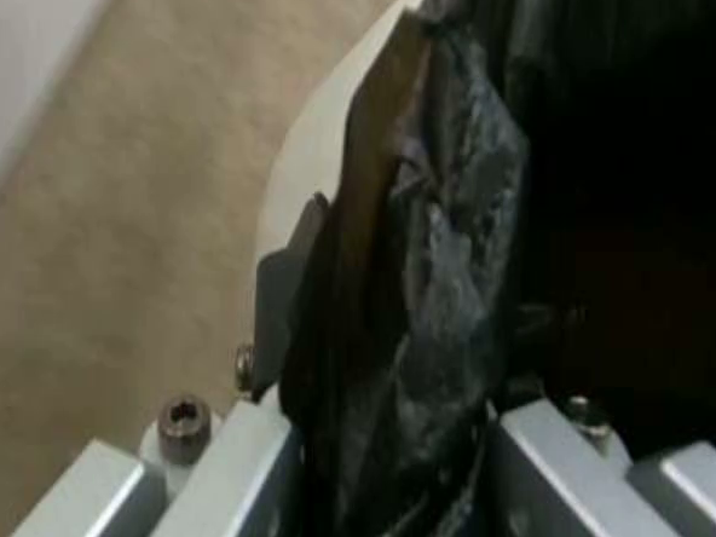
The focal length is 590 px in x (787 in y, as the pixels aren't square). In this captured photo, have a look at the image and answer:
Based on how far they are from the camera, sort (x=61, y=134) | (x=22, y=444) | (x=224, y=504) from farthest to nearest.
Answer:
1. (x=61, y=134)
2. (x=22, y=444)
3. (x=224, y=504)

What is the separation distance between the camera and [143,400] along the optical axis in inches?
16.01

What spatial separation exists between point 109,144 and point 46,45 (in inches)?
3.18

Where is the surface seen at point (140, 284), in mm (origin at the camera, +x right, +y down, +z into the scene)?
(-167, 9, 442)

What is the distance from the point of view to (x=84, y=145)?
47.5 centimetres

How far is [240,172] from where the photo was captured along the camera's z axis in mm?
523

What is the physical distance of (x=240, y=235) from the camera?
494 millimetres

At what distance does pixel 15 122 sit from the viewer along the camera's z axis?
0.412m

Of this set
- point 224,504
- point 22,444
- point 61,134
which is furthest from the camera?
point 61,134

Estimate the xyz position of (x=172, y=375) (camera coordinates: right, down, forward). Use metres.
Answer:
(-0.135, 0.058, 0.422)

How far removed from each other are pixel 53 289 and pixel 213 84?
8.64 inches

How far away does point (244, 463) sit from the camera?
9.0cm

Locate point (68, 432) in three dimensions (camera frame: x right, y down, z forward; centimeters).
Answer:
(-19.3, 8.3, 37.9)

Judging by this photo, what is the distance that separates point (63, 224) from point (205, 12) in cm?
24.3

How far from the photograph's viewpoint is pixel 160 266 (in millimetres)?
455

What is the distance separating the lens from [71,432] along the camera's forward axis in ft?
1.247

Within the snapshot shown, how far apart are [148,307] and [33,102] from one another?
0.498ft

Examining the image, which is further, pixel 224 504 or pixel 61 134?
pixel 61 134

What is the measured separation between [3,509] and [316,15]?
1.562ft

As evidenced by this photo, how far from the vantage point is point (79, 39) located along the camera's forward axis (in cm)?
48.6

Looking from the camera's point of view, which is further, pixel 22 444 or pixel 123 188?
pixel 123 188

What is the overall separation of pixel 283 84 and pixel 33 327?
11.75 inches

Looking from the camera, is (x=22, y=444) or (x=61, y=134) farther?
(x=61, y=134)
